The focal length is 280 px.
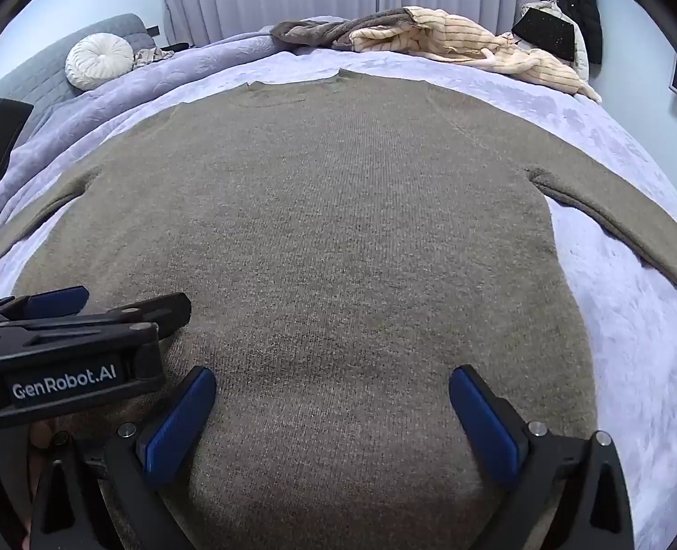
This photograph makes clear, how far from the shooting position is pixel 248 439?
0.269 ft

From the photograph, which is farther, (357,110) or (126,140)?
(126,140)

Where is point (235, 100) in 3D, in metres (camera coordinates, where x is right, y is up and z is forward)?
(-0.128, 0.225, 0.290)

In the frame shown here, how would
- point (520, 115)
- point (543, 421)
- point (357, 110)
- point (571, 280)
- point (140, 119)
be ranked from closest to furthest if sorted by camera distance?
point (543, 421), point (571, 280), point (357, 110), point (520, 115), point (140, 119)

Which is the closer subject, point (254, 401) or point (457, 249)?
point (254, 401)

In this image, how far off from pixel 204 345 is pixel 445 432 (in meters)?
0.098

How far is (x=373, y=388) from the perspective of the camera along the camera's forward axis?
92mm

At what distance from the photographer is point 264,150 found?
184mm

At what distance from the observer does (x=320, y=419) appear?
8.6 cm

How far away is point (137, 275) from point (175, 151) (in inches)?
5.80

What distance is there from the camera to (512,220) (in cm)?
12.8

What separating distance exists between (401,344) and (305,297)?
0.135 feet

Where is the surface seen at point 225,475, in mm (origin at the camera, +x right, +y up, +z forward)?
(-39, -69, 73)

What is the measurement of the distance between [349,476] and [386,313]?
6.1 cm

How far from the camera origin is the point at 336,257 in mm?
120

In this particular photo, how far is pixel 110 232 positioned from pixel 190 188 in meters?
0.069

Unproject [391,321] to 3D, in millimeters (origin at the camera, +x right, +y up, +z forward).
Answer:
(20, -17, 103)

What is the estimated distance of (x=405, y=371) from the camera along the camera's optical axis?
94 millimetres

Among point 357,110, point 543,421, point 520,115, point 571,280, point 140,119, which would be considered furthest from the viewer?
point 140,119

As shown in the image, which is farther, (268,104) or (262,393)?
(268,104)

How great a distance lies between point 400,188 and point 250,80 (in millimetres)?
356

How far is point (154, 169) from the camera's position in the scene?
19.3 cm

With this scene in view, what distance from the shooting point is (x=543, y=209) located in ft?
0.426
